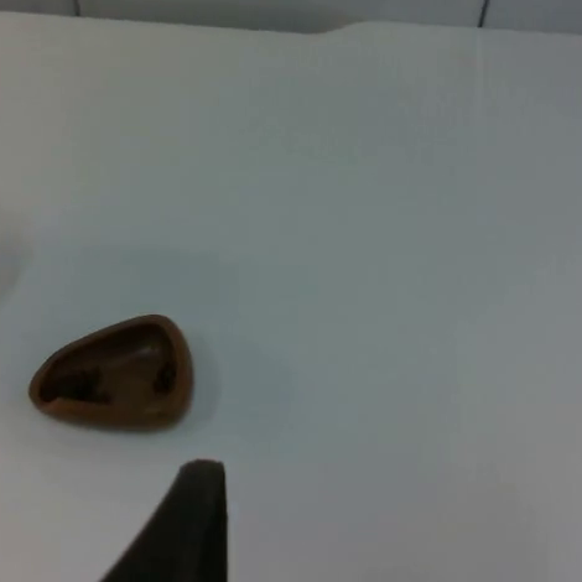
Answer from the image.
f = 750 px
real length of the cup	9.4 centimetres
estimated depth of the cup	46.3 centimetres
